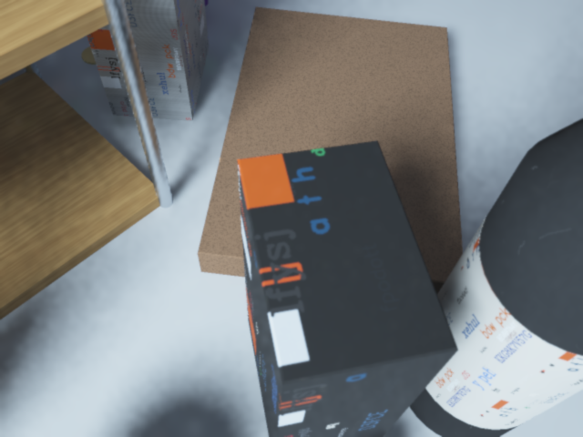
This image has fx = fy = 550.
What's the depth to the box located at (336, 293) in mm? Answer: Measured from the camera, the box located at (336, 293) is 187 millimeters away.
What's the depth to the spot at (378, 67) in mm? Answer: Measured from the camera, the spot at (378, 67) is 448 millimeters away.
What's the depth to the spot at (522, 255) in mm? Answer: Measured from the camera, the spot at (522, 255) is 180 millimeters away.
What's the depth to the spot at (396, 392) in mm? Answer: Measured from the camera, the spot at (396, 392) is 212 millimeters away.
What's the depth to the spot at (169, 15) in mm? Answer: Measured from the camera, the spot at (169, 15) is 359 millimeters away.
